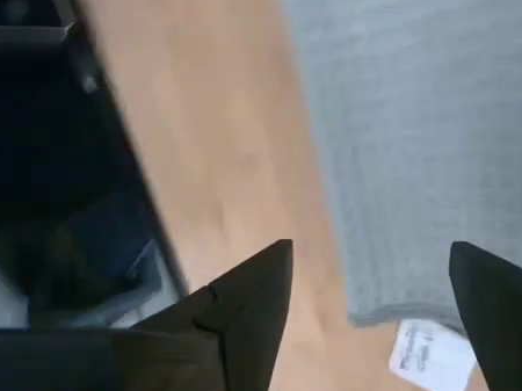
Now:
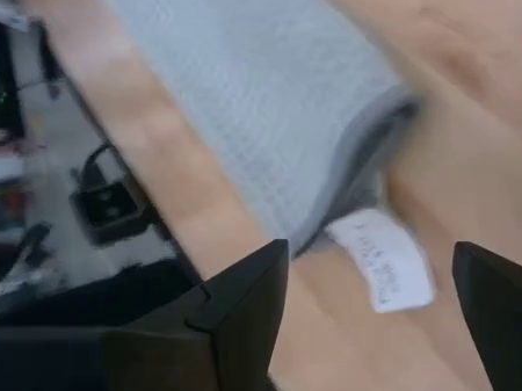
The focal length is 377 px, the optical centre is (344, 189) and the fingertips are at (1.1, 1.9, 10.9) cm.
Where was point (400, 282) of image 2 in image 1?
[430, 364]
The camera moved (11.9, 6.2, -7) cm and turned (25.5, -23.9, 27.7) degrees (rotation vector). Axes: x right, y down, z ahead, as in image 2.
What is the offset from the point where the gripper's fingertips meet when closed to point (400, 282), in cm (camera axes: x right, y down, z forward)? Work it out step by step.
Match in image 1: (430, 364)
Lens distortion: small
Without the rotation = (430, 364) rotated by (-25.5, 23.9, -27.7) degrees = (930, 584)
Disparity in x = 930 - 400 = 530 px
Pixels from centre = 930 - 344 = 586 px
Depth = (focal length * move right - pixels from centre * move ahead) / disparity = (377 * 11.9 - 586 * (-7)) / 530 = (4486.3 - (-4102)) / 530 = 8588.3 / 530 = 16.2 cm
Right of the camera = (x - centre x) * depth / focal length = (400 - 344) * 16.2 / 377 = 2.4 cm
Down from the camera = (y - centre y) * depth / focal length = (282 - 189) * 16.2 / 377 = 4.0 cm
Offset = (right, down, depth) - fingertips = (2.4, 4.0, 16.2) - (1.1, 1.9, 10.9) = (1.3, 2.1, 5.3) cm
Between the fingers? no
